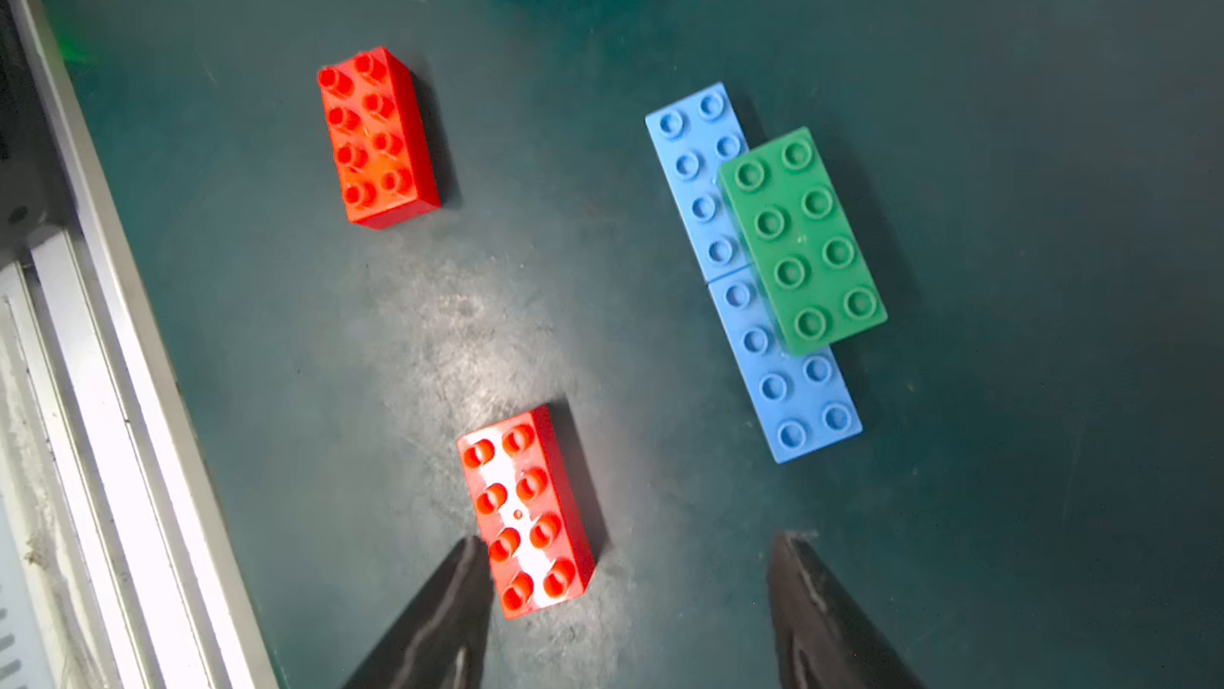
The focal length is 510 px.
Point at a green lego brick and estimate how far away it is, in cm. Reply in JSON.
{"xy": [778, 188], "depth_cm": 17.3}
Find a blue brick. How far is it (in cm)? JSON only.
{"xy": [797, 386], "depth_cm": 17.9}
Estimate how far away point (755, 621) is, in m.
0.195
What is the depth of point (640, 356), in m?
0.210
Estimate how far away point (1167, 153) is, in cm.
19.2
